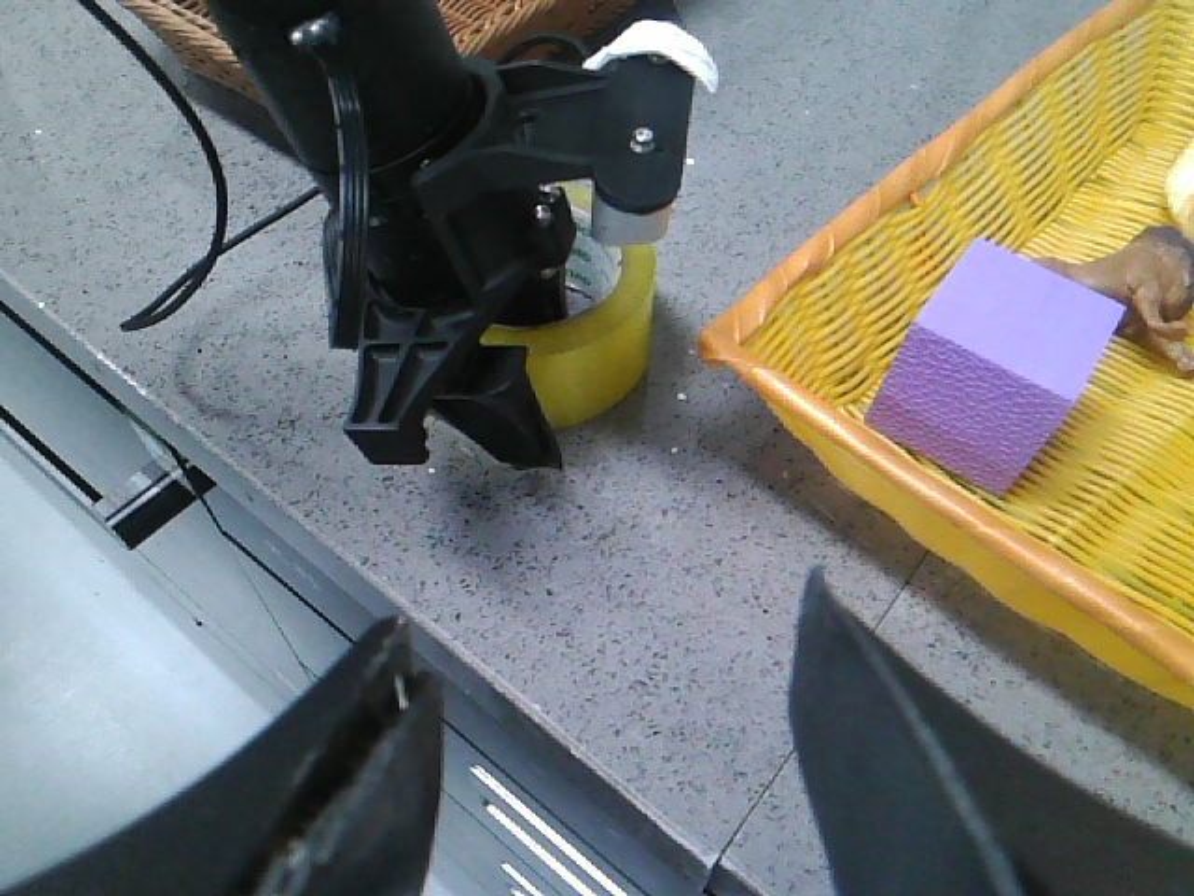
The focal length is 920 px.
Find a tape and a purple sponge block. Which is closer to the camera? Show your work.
Tape: at (586, 359), depth ≈ 36.6 cm
Purple sponge block: at (997, 359), depth ≈ 31.7 cm
Compare the depths: 31.7 < 36.6
Closer: purple sponge block
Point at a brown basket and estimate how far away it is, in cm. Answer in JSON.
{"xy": [196, 42], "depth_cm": 46.4}
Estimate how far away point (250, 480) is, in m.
0.376
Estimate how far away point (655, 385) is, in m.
0.410
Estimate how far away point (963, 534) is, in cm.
29.0
